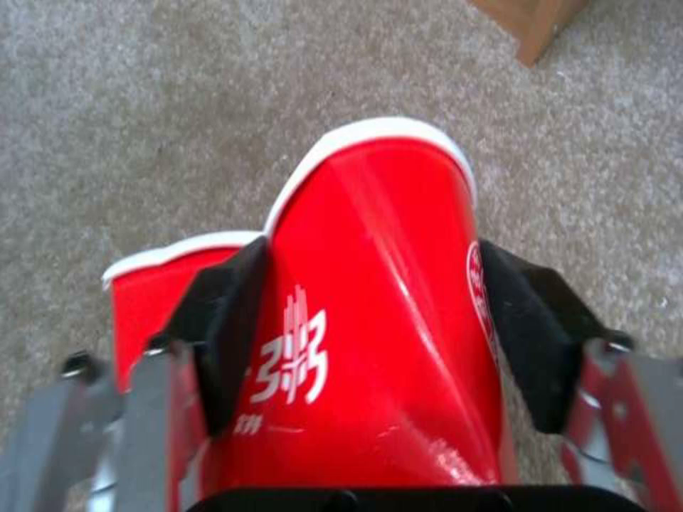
More than 7 centimeters between the camera and the spot at pixel (268,257)?
Answer: Yes
